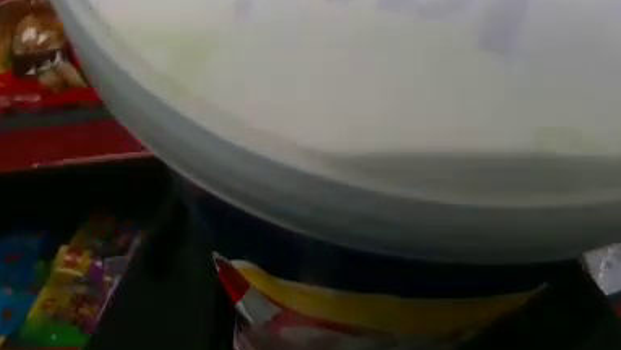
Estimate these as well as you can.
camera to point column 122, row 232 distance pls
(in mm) about 899 mm
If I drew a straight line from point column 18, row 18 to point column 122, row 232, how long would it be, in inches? about 18.1 in
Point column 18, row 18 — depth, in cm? about 51.7 cm
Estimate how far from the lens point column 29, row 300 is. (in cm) about 81.7 cm
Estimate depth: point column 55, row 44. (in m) about 0.507 m
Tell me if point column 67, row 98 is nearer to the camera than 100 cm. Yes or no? yes
